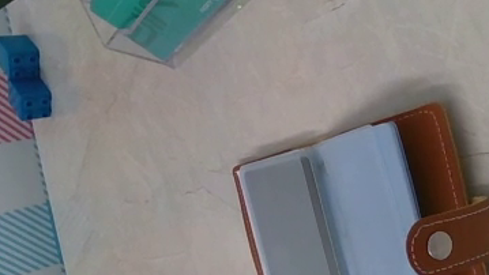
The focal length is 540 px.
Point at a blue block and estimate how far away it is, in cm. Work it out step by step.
Location: (18, 53)
Edges: (17, 36), (17, 79)
Apparent size = 79 - 36 = 43 px
Actual size ≈ 4.7 cm
Depth = focal length · actual size / apparent size = 540 · 4.7 / 43 = 59.0 cm
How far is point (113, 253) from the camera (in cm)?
53.8
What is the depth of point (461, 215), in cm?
19.2
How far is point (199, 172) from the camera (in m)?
0.376
